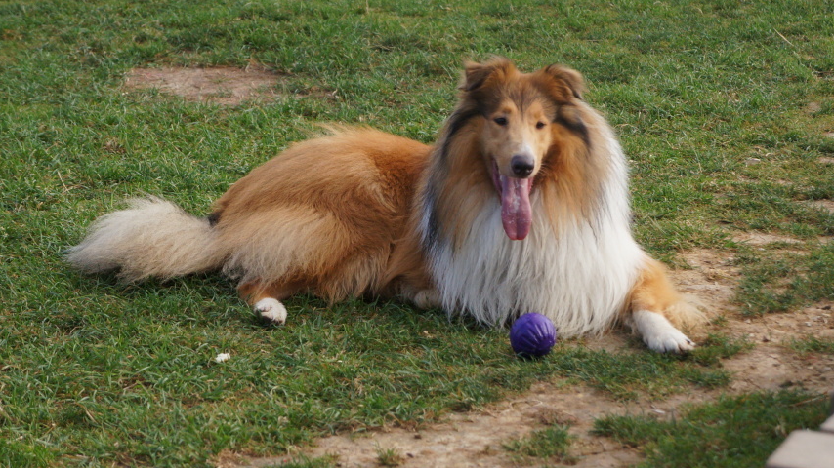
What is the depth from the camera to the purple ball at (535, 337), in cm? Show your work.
Edge pixels: (509, 334), (556, 334)
True size across the view ≈ 19.2 cm
Size in the image = 556 − 509 = 47 px
Focal length ≈ 970 px
Depth = focal length × true size / size in the image = 970 × 19.2 / 47 = 396.3 cm
